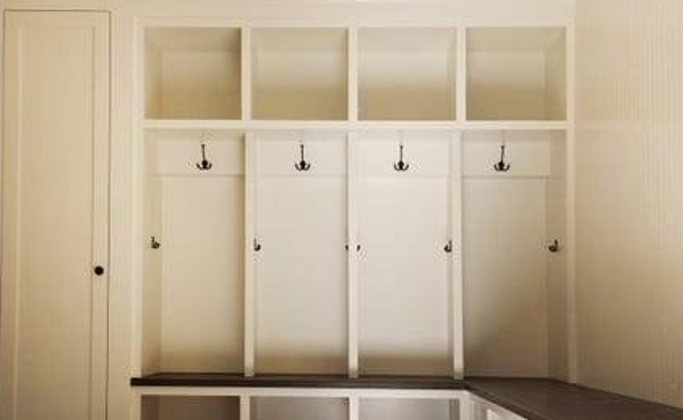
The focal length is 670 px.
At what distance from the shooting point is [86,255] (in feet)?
10.8

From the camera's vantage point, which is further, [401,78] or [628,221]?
[401,78]

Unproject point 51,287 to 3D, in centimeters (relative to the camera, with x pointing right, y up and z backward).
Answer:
(-146, -39, -327)

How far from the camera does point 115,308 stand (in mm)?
3279

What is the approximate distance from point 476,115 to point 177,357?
7.02ft

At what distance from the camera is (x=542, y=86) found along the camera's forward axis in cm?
386

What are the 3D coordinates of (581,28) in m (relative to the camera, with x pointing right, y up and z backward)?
(1.17, 0.89, -3.41)

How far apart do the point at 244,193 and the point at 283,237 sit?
1.07 feet

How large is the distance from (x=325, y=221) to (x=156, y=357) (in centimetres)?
119

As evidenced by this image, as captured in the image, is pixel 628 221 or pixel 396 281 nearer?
pixel 628 221

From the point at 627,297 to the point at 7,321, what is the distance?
2905mm

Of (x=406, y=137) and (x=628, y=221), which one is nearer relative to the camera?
(x=628, y=221)

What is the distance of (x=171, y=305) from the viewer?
3.66 metres

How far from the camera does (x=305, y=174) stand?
3.70m

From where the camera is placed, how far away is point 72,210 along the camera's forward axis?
10.9ft

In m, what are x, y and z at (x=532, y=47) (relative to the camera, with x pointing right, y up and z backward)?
(1.04, 0.88, -3.78)

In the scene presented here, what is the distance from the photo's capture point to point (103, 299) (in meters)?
3.28

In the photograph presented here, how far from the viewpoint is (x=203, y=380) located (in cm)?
321

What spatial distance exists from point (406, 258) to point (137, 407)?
1627 millimetres

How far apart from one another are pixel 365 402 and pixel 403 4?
2.13 meters

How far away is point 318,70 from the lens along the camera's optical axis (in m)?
3.82
